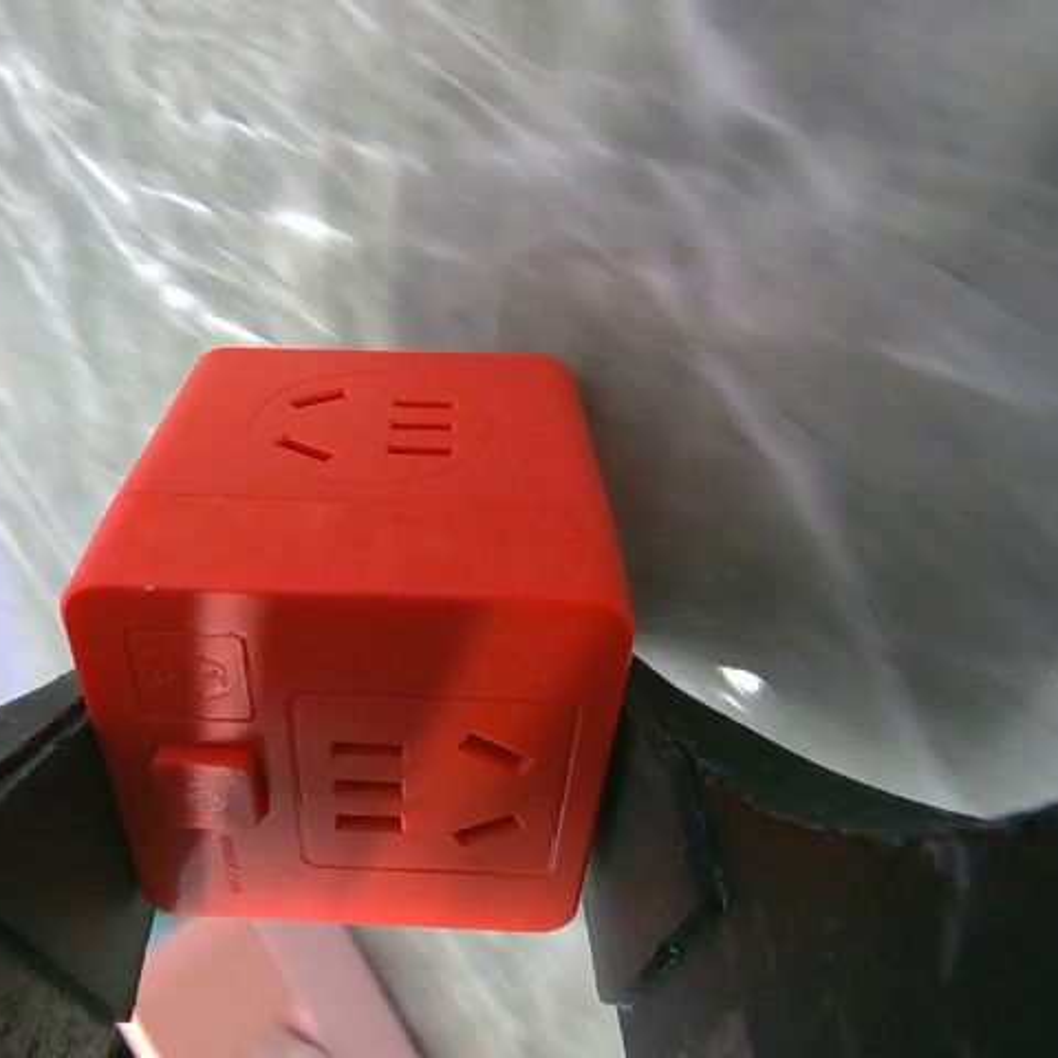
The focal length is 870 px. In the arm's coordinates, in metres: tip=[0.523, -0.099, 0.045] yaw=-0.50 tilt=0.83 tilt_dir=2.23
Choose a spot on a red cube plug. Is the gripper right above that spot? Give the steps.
Red cube plug: at (355, 640)
Where the gripper would land: (485, 562)
Gap right in the picture: about 0.033 m, ignoring height (the point only appears left of the landing spot because of the viewpoint)
Gap up in the picture: about 0.037 m, ignoring height (the point only appears below the landing spot because of the viewpoint)
Picture right, in the arm's axes = (cos(yaw), sin(yaw)) = (cos(-0.50), sin(-0.50)) = (0.878, -0.479)
Picture up, in the arm's axes = (-sin(yaw), cos(yaw)) = (0.479, 0.878)
Move = gap right * picture right + gap up * picture up = 0.033 * (0.878, -0.479) + 0.037 * (0.479, 0.878) = (0.047, 0.017) m
Goal = tip + move = (0.523, -0.099) + (0.047, 0.017) = (0.570, -0.082) m
Length of the move = sqrt(0.047^2 + 0.017^2) = 0.050 m
Lined up (within 0.02 m)? 0.050 >= 0.02, so no
